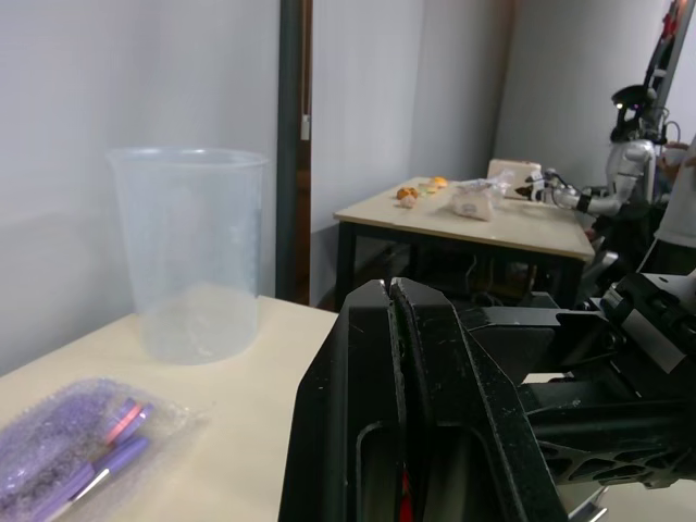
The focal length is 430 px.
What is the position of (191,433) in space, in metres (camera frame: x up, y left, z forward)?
(-0.174, 0.160, 0.432)

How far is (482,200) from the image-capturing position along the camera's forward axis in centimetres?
141.3

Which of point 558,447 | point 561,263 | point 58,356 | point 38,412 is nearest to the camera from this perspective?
point 558,447

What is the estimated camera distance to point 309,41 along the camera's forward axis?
3.639 ft

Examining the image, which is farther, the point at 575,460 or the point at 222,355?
the point at 222,355

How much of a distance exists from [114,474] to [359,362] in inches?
16.32

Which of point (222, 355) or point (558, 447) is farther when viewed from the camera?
point (222, 355)

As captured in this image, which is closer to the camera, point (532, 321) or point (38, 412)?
point (532, 321)

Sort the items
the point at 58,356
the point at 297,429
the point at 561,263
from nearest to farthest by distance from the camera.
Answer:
the point at 297,429, the point at 58,356, the point at 561,263

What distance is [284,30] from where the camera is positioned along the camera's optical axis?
105.2 cm

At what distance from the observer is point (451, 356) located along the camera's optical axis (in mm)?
67

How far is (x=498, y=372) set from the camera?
0.067 m

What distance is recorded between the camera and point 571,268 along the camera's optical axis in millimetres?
1210

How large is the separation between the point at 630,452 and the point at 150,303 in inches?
21.83

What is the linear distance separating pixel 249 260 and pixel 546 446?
55.6cm

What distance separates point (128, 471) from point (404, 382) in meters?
0.416

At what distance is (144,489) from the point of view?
363 millimetres

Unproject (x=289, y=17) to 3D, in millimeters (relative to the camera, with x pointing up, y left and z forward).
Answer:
(599, 147, 1046)

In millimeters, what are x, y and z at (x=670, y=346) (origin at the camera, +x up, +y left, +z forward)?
(-25, -96, 127)

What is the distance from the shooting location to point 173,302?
0.553 meters

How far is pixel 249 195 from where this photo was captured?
0.587m

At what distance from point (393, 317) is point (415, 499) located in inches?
1.15
